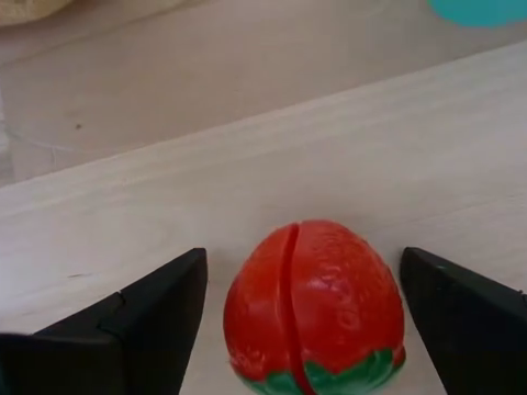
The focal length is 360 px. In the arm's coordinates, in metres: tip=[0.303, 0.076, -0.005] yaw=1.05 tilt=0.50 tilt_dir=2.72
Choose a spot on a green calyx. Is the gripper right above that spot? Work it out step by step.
Green calyx: pixel (363, 377)
Spot straight below the gripper: (296, 263)
Error right in the picture ≈ 0.013 m
Error up in the picture ≈ -0.023 m
Picture right, in the arm's axes = (cos(yaw), sin(yaw)) = (cos(1.05), sin(1.05)) = (0.498, 0.867)
Picture up, in the arm's axes = (-sin(yaw), cos(yaw)) = (-0.867, 0.498)
Move = error right * picture right + error up * picture up = 0.013 * (0.498, 0.867) + (-0.023) * (-0.867, 0.498) = (0.026, 0.000) m
New position = tip + move = (0.303, 0.076) + (0.026, 0.000) = (0.329, 0.076) m
Distance to move = sqrt(0.026^2 + 0.000^2) = 0.026 m
Lined up (within 0.02 m)? 0.026 >= 0.02, so no
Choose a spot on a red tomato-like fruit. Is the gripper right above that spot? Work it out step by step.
Red tomato-like fruit: pixel (315, 313)
Spot straight below the gripper: (296, 263)
Error right in the picture ≈ 0.003 m
Error up in the picture ≈ -0.010 m
Picture right, in the arm's axes = (cos(yaw), sin(yaw)) = (cos(1.05), sin(1.05)) = (0.498, 0.867)
Picture up, in the arm's axes = (-sin(yaw), cos(yaw)) = (-0.867, 0.498)
Move = error right * picture right + error up * picture up = 0.003 * (0.498, 0.867) + (-0.010) * (-0.867, 0.498) = (0.010, -0.002) m
New position = tip + move = (0.303, 0.076) + (0.010, -0.002) = (0.313, 0.074) m
Distance to move = sqrt(0.010^2 + (-0.002)^2) = 0.010 m
Lined up (within 0.02 m)? 0.010 < 0.02, so yes
